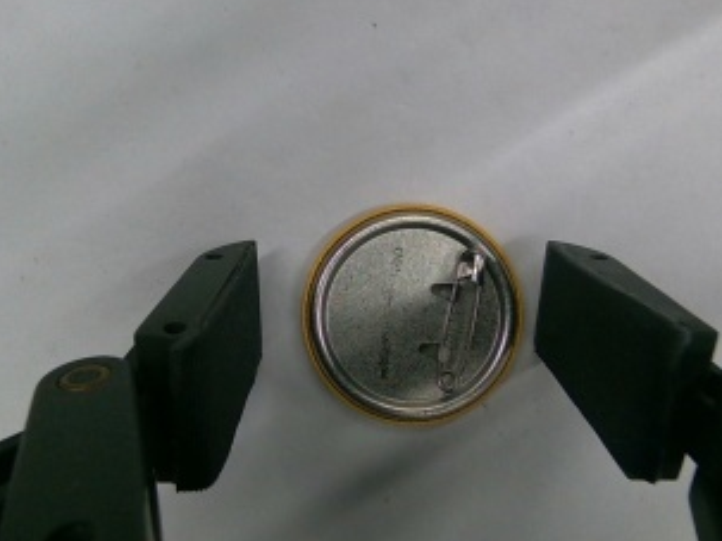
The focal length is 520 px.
Measured in 3D, the distance from pixel column 5, row 67 to pixel column 399, row 365 is 101mm.
Along the camera's viewing axis, pixel column 399, row 365 is 105mm out.
Along the camera's viewing axis, pixel column 5, row 67 is 107mm out.
The distance of pixel column 401, row 458 from pixel column 249, row 65 is about 88mm.
The image puts pixel column 249, row 65 at a depth of 107mm.
The distance from pixel column 265, row 525 to pixel column 251, row 175 is 73mm.
Along the camera's viewing axis, pixel column 251, row 175 is 107mm out.
